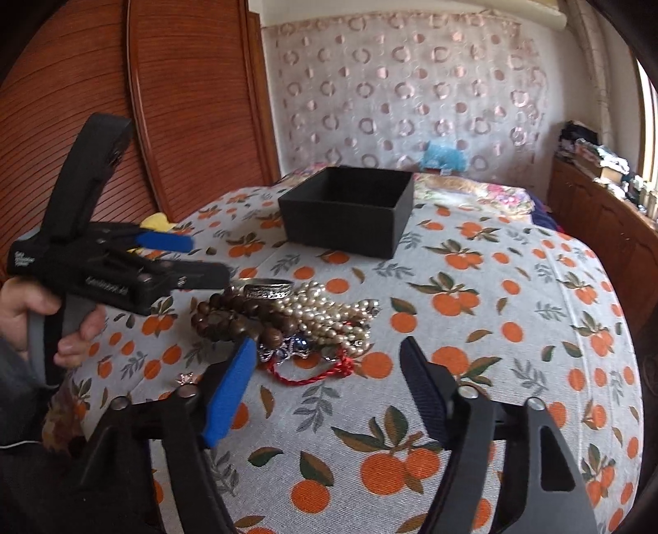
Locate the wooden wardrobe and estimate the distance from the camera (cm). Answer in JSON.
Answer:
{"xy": [173, 103], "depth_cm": 69.3}

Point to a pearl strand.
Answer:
(329, 308)

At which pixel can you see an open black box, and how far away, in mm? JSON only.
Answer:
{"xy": [350, 210], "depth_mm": 233}

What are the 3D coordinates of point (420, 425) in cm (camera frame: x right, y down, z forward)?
(5.5, 8.9, 12.6)

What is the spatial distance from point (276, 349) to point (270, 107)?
2485mm

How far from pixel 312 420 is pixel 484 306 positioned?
0.540 feet

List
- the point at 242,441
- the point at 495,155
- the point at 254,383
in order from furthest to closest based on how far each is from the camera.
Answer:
the point at 495,155 > the point at 254,383 > the point at 242,441

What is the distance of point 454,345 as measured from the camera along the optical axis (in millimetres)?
165

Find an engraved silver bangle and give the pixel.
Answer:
[267,288]

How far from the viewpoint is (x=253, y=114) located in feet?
3.732

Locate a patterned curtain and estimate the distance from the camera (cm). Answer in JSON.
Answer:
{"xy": [411, 90], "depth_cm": 150.6}

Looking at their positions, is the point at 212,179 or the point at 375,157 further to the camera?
the point at 375,157

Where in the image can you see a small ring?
(185, 378)

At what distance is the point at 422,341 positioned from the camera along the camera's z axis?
173 mm

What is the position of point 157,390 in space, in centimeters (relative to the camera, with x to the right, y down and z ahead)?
(-13.8, 9.2, 15.6)

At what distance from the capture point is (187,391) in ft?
0.221

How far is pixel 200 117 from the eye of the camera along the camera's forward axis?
85.0 cm

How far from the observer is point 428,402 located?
0.251ft

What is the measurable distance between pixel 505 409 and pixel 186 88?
1248 millimetres

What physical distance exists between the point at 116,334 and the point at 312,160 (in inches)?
90.93

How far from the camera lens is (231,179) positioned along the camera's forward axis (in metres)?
1.142

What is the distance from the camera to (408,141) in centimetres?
179.6

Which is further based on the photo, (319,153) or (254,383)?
(319,153)
